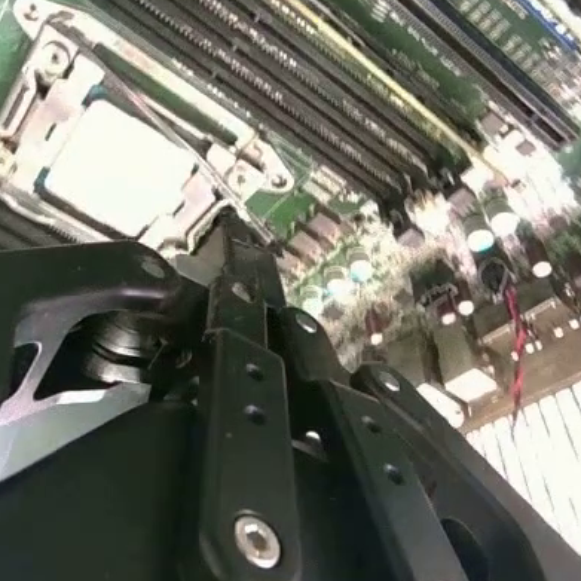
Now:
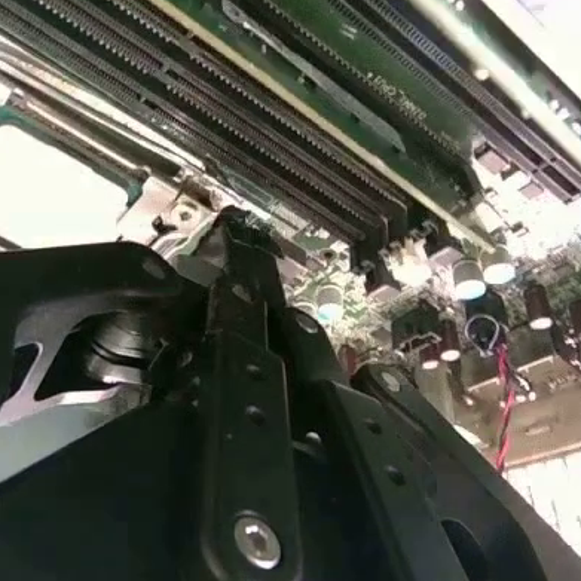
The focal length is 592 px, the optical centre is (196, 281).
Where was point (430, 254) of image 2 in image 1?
[448, 202]
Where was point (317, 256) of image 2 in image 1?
[348, 219]
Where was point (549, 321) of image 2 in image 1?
[548, 267]
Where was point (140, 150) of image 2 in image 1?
[207, 122]
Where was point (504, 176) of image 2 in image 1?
[503, 135]
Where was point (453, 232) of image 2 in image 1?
[466, 181]
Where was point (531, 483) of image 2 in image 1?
[544, 414]
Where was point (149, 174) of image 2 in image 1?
[212, 143]
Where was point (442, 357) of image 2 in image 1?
[458, 309]
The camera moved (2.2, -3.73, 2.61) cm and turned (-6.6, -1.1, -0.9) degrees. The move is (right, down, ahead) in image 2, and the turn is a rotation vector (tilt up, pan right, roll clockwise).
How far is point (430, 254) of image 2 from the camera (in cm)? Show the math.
Match in image 1: (448, 202)
Lens distortion: small
With the camera's turn undone = (448, 202) rotated by (6.6, 1.1, 0.9) degrees = (469, 134)
Shift in y = 134 - 254 = -120 px
Pixels from centre = 134 - 281 = -147 px
Depth = (focal length * move down - pixels from centre * move ahead) / shift = (592 * (-3.73) - (-147) * 2.61) / (-120) = (-2208.16 - (-383.67)) / (-120) = -1824.49 / (-120) = 15.2 cm
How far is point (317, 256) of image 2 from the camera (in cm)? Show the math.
Match in image 1: (348, 219)
Lens distortion: small
With the camera's turn undone = (348, 219) rotated by (6.6, 1.1, 0.9) degrees = (365, 151)
Shift in y = 151 - 256 = -105 px
Pixels from centre = 151 - 281 = -130 px
Depth = (focal length * move down - pixels from centre * move ahead) / shift = (592 * (-3.73) - (-130) * 2.61) / (-105) = (-2208.16 - (-339.3)) / (-105) = -1868.86 / (-105) = 17.8 cm
